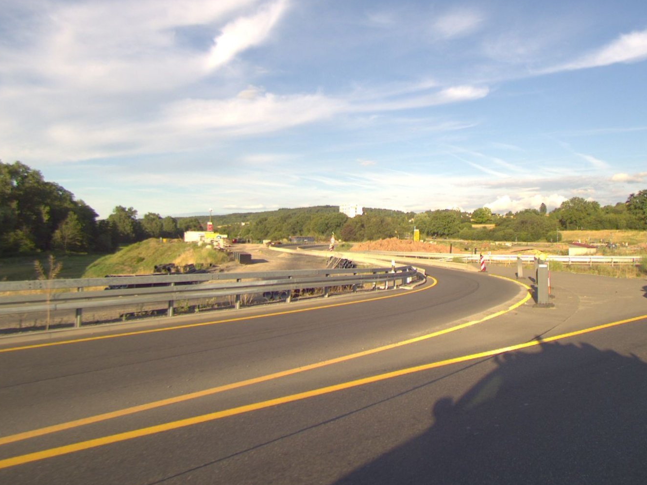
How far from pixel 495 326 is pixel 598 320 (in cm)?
277

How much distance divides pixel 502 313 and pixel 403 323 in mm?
3240

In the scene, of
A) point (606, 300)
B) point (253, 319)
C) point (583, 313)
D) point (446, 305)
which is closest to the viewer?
point (253, 319)

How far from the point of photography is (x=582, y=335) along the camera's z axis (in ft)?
27.6

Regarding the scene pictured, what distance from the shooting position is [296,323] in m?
10.2

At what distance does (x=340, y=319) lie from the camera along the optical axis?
10885 millimetres

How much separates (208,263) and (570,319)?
1636 inches

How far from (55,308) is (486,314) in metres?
9.05

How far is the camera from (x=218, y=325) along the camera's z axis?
9.89m

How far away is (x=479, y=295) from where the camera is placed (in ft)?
54.3

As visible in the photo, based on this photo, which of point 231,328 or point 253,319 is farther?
point 253,319

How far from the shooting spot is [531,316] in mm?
11110

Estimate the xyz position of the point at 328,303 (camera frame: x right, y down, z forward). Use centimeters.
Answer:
(14, 170, 1390)

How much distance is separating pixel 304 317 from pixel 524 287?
13538mm

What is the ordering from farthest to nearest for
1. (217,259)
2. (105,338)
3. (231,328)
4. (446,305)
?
(217,259), (446,305), (231,328), (105,338)

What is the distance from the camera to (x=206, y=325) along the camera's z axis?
9955 mm

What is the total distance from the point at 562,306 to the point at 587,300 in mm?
2594

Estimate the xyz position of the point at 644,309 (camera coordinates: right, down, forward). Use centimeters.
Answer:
(833, 168, 1211)

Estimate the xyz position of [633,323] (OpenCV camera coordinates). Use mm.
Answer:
(6389, 1606, 9632)

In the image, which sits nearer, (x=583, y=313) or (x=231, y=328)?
(x=231, y=328)

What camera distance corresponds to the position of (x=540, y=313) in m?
11.4

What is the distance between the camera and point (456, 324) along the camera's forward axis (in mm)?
9887

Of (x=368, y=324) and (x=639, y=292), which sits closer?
(x=368, y=324)
